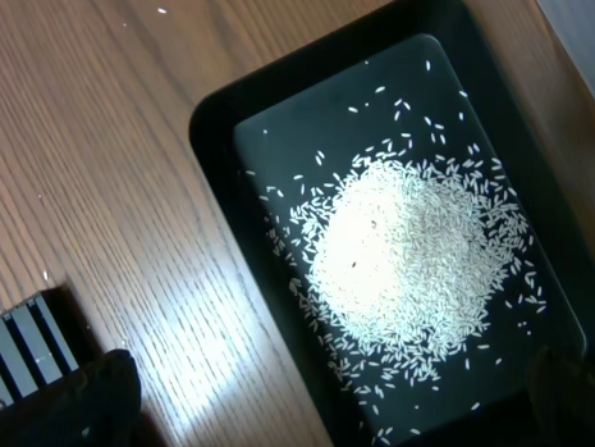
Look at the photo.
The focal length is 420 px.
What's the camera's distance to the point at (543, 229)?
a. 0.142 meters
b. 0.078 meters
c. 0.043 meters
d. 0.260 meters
d.
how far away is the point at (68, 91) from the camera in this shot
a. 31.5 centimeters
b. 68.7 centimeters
a.
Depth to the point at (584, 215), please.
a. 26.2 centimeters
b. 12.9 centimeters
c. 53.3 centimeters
a.
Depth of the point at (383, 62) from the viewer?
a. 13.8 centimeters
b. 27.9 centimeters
b.
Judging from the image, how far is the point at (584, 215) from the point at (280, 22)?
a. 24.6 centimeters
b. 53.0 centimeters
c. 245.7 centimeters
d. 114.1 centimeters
a.
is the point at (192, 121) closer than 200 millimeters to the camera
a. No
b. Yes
a.
